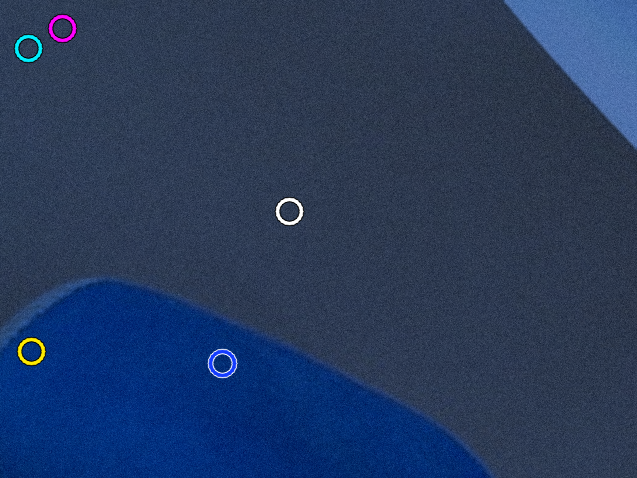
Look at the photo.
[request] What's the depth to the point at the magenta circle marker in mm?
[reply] 354 mm.
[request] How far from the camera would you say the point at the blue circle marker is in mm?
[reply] 188 mm.
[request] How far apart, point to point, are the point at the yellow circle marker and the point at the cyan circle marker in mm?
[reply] 195 mm.
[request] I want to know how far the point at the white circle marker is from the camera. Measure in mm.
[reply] 331 mm.
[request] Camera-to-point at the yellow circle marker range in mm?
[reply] 180 mm.
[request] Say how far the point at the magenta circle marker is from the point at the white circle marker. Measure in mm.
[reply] 102 mm.
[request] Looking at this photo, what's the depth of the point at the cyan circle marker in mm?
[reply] 350 mm.
